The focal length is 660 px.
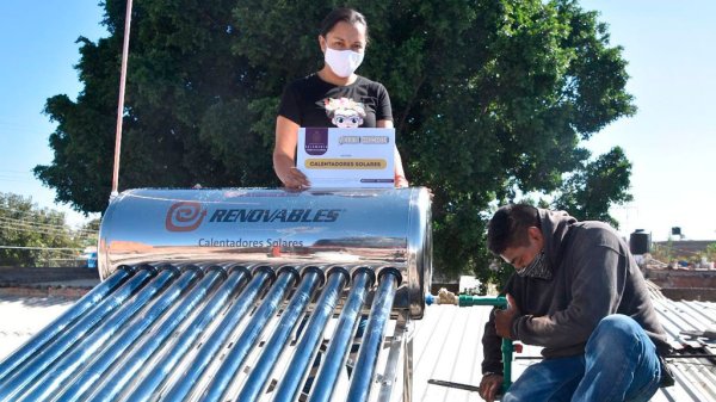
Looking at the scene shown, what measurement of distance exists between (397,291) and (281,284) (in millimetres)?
407

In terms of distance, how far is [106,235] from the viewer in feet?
8.15

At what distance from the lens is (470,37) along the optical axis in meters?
14.3

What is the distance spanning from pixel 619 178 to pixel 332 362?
15506mm

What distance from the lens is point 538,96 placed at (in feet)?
45.5

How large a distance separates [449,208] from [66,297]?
8230 mm

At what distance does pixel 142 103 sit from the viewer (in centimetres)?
1439

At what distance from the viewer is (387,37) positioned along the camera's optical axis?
1367 centimetres

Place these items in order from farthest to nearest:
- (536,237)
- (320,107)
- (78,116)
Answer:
(78,116) → (320,107) → (536,237)

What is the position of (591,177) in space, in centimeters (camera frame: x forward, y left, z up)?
(1593, -567, 58)

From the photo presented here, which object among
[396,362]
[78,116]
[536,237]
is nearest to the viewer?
[396,362]

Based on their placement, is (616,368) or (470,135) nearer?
(616,368)

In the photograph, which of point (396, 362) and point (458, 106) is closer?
point (396, 362)

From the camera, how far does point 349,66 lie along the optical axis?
10.3ft

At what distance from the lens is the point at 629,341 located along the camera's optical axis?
216 cm

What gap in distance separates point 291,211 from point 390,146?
52 centimetres

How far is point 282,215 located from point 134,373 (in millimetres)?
797

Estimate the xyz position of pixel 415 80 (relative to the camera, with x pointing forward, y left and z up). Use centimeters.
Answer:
(1389, -123, 255)

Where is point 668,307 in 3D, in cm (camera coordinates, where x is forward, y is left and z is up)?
(761, -361, -123)

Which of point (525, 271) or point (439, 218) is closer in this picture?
point (525, 271)

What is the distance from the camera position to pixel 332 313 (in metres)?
2.10

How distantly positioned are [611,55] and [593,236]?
15.8 m

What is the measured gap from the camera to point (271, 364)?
6.08 ft
